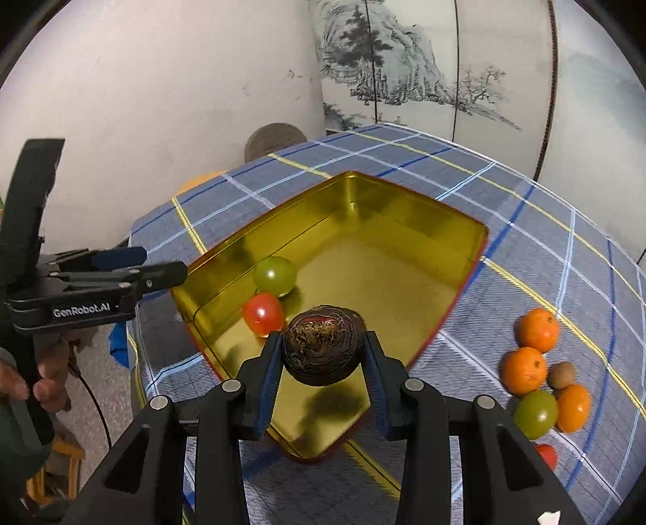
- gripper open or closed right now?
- It's partly open, with a dark round object between its jaws.
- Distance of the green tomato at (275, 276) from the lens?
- 19.8 centimeters
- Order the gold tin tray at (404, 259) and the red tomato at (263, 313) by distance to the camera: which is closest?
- the red tomato
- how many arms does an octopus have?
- An octopus has eight arms.
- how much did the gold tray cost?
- Can't tell the tray's price from a photo.
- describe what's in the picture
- A black robot gripper over a table with a checked cloth, with a shiny gold tray and some small red, green and orange fruits, and a landscape painting on panels behind.
